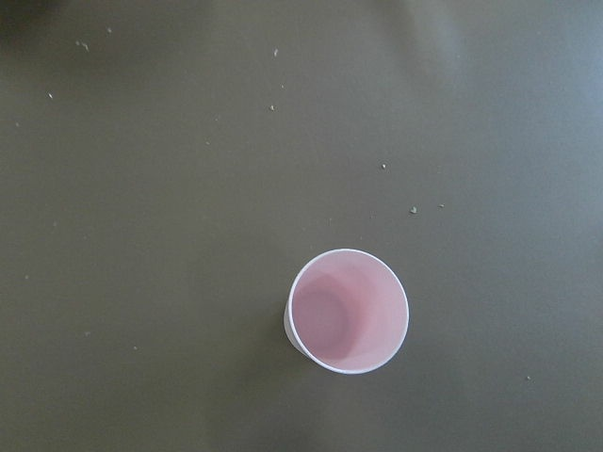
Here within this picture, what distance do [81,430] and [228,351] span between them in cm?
11.0

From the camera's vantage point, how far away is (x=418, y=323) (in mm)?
365

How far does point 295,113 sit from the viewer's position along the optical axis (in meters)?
0.399

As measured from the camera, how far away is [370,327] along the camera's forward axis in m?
0.324

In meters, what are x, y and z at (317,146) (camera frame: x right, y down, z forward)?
(0.015, -0.073, 0.393)

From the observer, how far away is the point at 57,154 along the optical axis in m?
0.346

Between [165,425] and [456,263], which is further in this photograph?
[456,263]

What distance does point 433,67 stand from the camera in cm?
44.5

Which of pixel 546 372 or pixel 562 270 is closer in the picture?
pixel 546 372

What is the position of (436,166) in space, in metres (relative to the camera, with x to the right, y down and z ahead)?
(0.127, -0.058, 0.412)

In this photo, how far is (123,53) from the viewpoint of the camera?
15.06 inches

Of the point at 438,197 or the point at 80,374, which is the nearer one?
the point at 80,374

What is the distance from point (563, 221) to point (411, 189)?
15.8 centimetres

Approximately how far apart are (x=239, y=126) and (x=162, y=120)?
6.5 cm

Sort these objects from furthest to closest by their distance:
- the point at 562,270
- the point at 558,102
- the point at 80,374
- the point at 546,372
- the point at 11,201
the point at 558,102 > the point at 562,270 > the point at 546,372 > the point at 11,201 > the point at 80,374

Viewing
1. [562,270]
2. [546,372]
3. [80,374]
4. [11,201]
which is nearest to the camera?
[80,374]

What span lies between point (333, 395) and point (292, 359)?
0.042 m

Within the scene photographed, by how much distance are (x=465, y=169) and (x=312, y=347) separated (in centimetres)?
22.4

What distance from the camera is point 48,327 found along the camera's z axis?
0.310 metres

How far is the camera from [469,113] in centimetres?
43.7

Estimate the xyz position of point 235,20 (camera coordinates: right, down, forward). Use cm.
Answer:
(-6.3, -19.7, 41.5)

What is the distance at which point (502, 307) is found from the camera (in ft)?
1.261

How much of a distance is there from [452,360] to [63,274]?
12.29 inches
